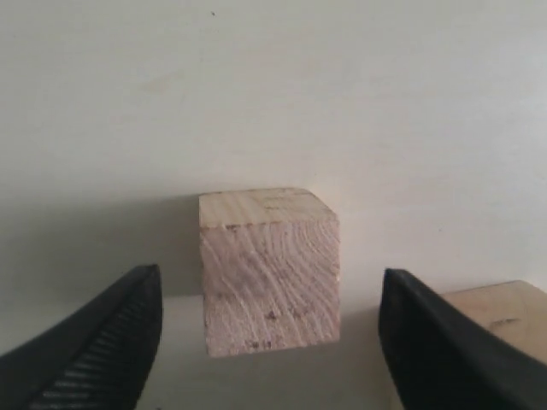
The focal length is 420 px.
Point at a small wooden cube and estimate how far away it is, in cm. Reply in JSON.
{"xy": [270, 241], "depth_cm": 14.8}
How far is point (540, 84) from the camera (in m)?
0.21
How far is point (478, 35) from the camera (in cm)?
20.1
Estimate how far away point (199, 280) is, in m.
0.20
